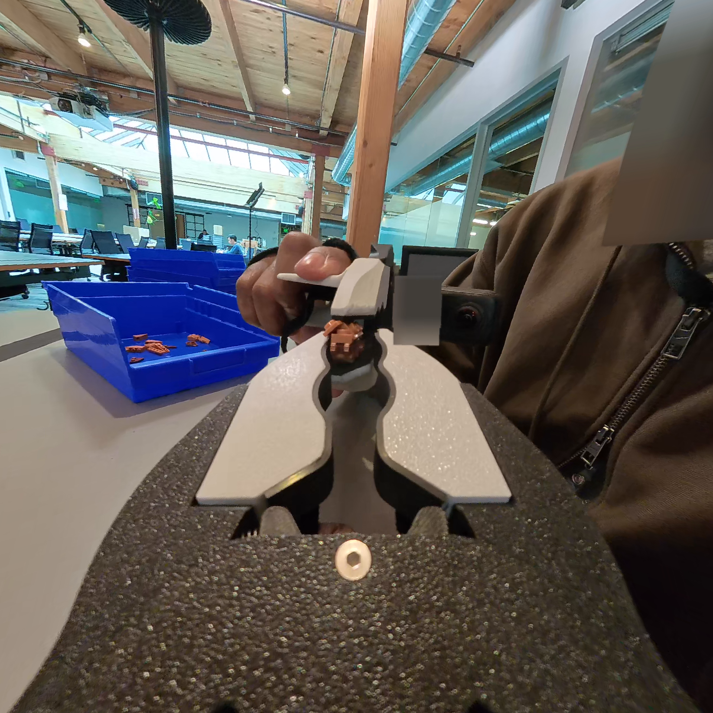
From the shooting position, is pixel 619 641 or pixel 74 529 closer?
pixel 619 641

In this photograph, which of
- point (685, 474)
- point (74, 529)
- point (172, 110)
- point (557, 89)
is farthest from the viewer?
point (172, 110)

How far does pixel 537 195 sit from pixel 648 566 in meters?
0.34

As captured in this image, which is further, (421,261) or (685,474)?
(421,261)

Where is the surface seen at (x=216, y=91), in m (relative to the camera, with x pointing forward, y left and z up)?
(4.665, 2.181, 4.138)

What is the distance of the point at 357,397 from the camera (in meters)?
0.43

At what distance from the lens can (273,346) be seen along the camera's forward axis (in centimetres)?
46.8

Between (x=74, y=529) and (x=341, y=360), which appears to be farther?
(x=74, y=529)

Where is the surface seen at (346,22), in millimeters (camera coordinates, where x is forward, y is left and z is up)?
(2865, 94, 3202)

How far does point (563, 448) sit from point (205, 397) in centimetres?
39.0

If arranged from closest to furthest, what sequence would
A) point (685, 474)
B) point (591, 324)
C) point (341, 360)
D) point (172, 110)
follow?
1. point (341, 360)
2. point (685, 474)
3. point (591, 324)
4. point (172, 110)

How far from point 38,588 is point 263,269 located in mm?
220

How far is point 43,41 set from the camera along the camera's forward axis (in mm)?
3694

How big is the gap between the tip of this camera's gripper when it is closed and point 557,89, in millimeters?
2898

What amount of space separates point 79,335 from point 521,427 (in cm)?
55.6

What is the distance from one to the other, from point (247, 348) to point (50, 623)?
1.029 feet

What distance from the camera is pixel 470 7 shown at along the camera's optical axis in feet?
9.23

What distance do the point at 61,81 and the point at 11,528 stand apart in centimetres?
713.7

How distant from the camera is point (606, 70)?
1.79 m

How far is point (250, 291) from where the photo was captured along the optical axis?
0.21 m

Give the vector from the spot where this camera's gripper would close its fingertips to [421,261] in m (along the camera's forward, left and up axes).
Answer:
(0.868, -0.221, 0.311)

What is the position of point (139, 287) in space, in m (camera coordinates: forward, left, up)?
(0.549, 0.399, 0.127)

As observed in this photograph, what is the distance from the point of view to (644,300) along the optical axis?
0.21m

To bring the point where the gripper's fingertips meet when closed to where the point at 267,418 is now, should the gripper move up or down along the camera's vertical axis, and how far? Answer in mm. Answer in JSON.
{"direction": "down", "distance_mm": 27}

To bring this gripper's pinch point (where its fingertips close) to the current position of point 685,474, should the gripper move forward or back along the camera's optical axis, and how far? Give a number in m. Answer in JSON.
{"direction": "forward", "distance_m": 0.023}

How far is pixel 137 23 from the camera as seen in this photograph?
127.8 centimetres

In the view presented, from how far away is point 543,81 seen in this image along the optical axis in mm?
2143
